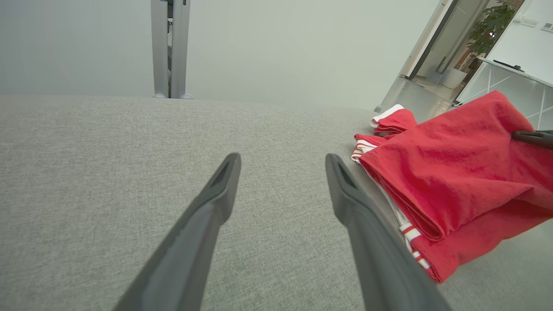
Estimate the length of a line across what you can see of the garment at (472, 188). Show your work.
Real size ≈ 15.0 cm
Endpoints: (431, 119), (502, 239)
Size in pixels = √((502 − 431)² + (239 − 119)²) = 139 px
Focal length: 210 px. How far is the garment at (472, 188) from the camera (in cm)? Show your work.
Distance from the camera = focal length × real size ÷ size in pixels = 210 × 15.0 ÷ 139 = 22.7 cm
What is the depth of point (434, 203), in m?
0.220
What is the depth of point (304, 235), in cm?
18.0
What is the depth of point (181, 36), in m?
0.519
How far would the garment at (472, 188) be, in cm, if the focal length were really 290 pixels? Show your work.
Distance from the camera = focal length × real size ÷ size in pixels = 290 × 15.0 ÷ 139 = 31.3 cm
